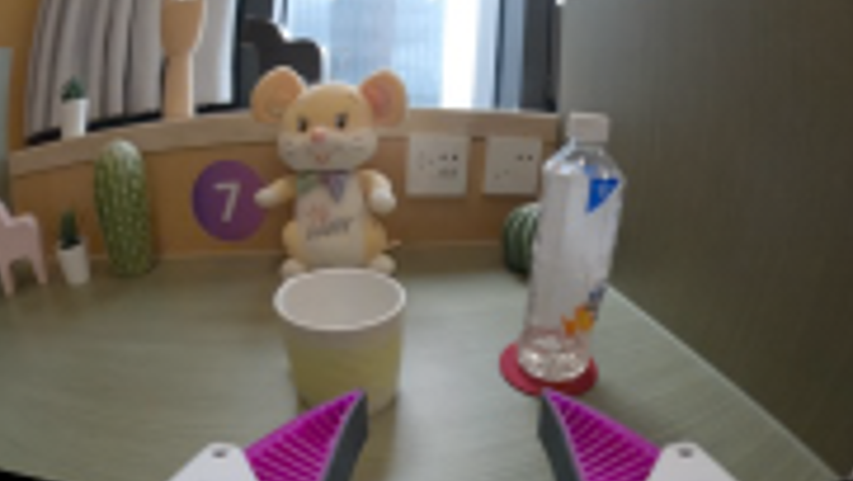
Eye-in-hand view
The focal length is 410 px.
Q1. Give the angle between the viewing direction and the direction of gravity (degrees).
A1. 70

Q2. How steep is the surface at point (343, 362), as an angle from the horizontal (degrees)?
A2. 86

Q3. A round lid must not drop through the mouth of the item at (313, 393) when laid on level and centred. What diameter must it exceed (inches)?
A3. 3.4

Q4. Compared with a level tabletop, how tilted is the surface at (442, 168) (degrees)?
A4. 89

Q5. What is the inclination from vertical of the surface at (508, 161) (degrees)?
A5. 1

